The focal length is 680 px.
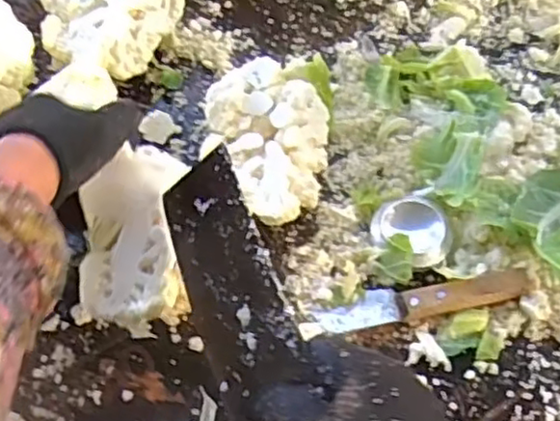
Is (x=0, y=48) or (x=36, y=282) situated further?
(x=0, y=48)

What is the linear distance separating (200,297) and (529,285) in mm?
248

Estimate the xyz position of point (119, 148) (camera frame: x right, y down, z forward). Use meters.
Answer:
(-0.105, -0.041, 0.445)

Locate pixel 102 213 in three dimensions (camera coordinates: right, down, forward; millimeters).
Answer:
(-119, 2, 456)

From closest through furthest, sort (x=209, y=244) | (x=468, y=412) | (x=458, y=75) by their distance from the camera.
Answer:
(x=209, y=244)
(x=468, y=412)
(x=458, y=75)

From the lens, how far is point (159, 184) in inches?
18.16

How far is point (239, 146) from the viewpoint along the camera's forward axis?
0.541m

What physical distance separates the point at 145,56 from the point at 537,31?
37.1cm

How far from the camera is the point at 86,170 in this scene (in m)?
0.416

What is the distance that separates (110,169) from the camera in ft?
1.501

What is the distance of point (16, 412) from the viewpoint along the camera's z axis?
18.18 inches

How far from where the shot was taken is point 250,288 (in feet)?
1.314

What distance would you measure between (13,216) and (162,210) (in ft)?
0.463

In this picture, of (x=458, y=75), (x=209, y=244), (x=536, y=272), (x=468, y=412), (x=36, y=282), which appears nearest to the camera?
(x=36, y=282)

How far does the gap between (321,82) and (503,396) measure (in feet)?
0.944

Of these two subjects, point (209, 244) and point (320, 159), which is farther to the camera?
point (320, 159)

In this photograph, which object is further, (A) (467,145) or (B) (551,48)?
(B) (551,48)

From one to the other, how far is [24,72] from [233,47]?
195 mm

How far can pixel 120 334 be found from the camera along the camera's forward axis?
499mm

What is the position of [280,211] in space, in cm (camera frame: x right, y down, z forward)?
(0.0, 0.1, 51.0)

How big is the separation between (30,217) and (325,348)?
16.3cm

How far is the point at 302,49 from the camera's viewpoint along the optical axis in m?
0.658

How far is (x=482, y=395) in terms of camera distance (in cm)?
48.4
